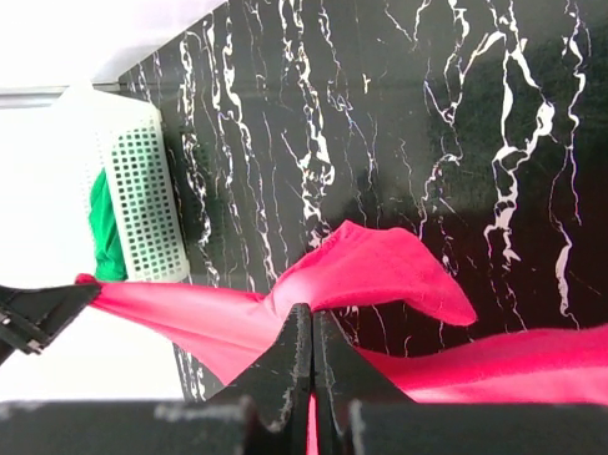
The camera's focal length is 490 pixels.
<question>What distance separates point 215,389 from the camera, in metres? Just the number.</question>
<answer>0.819</answer>
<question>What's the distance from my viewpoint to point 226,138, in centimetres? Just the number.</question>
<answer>62.2</answer>
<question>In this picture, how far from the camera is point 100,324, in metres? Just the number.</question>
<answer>0.922</answer>
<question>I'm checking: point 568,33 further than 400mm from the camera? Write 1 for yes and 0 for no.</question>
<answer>0</answer>
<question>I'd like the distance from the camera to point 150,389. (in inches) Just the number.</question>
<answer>38.7</answer>
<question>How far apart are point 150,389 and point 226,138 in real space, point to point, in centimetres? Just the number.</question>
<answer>60.7</answer>
